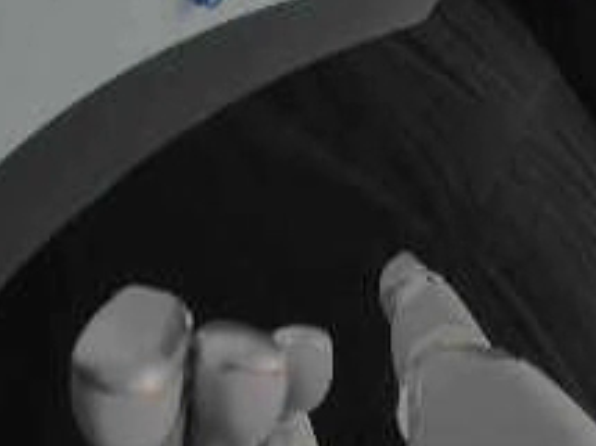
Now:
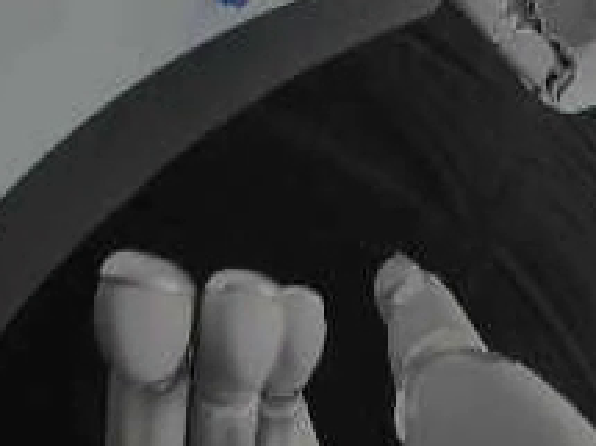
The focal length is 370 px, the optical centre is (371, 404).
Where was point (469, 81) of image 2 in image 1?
[459, 91]
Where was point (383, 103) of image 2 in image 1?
[372, 110]
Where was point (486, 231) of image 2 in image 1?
[471, 239]
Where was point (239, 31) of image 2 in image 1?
[214, 33]
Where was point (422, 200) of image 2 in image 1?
[407, 206]
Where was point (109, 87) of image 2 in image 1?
[86, 82]
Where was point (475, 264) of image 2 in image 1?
[459, 271]
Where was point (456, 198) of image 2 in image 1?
[441, 205]
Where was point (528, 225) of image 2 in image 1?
[514, 235]
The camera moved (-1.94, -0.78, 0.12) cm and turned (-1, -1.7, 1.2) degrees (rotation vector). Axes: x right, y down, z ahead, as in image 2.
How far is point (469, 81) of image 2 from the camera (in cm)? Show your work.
Match in image 1: (459, 91)
Lens distortion: too large to triangulate
Depth by eye ≈ 112.6 cm
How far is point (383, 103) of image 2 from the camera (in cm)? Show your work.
Match in image 1: (372, 110)
Lens distortion: too large to triangulate
Depth by eye ≈ 88.5 cm
